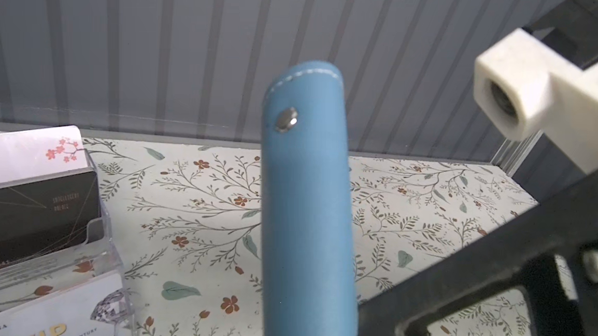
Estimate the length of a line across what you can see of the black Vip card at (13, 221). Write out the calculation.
Actual size ≈ 4.9 cm
Edges: (7, 187), (21, 260)
Size in pixels = √((21 - 7)² + (260 - 187)²) = 74 px
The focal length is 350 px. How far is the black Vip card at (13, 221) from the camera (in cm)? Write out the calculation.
Distance = focal length · actual size / size in pixels = 350 · 4.9 / 74 = 23.2 cm
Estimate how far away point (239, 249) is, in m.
0.358
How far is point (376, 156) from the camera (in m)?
0.608
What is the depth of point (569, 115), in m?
0.128
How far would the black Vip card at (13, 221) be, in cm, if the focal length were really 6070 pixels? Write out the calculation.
Distance = focal length · actual size / size in pixels = 6070 · 4.9 / 74 = 401.9 cm
